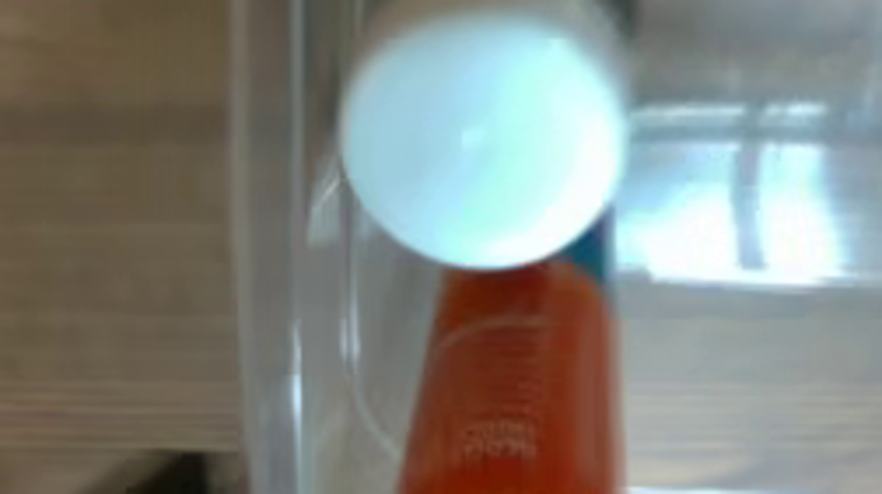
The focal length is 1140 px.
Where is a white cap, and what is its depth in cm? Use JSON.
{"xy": [484, 103], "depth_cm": 11.1}
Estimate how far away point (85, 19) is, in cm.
22.6
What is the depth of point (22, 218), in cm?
24.1
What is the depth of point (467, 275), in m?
0.161
